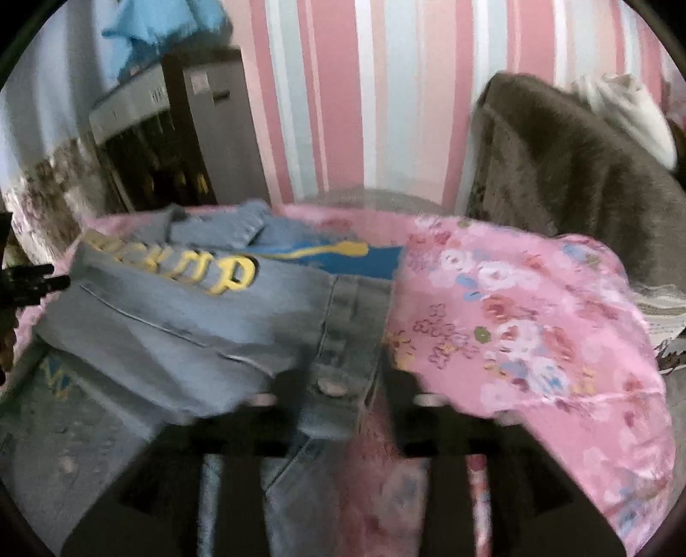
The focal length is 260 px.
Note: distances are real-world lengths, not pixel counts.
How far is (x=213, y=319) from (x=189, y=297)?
30 mm

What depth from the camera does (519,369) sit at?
14.6 cm

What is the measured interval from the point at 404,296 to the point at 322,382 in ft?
0.34

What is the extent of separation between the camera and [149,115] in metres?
0.36

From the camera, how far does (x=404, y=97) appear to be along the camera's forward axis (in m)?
0.54

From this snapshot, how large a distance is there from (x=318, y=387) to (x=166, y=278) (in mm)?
157

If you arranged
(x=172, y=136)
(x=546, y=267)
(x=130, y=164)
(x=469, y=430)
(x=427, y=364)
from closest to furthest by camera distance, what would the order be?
(x=469, y=430)
(x=427, y=364)
(x=546, y=267)
(x=172, y=136)
(x=130, y=164)

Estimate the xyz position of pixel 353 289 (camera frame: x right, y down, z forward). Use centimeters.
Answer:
(0.7, 0.5, 16.6)

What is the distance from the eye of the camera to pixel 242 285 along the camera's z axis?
181 millimetres

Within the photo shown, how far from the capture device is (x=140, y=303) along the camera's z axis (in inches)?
6.83

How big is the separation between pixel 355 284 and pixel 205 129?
0.56 meters

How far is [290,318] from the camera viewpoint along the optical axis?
0.530 feet

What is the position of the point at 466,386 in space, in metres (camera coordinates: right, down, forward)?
(0.080, 0.067, 0.147)

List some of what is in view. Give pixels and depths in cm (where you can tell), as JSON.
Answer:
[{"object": "jacket", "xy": [172, 325], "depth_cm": 16.5}, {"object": "brown fuzzy cushion", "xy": [579, 171]}, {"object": "buttoned denim strip", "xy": [343, 342], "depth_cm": 14.9}]

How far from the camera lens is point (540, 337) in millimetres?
158

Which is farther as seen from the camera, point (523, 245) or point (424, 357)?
point (523, 245)

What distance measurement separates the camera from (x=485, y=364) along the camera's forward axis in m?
0.15

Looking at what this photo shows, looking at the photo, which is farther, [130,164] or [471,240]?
[130,164]
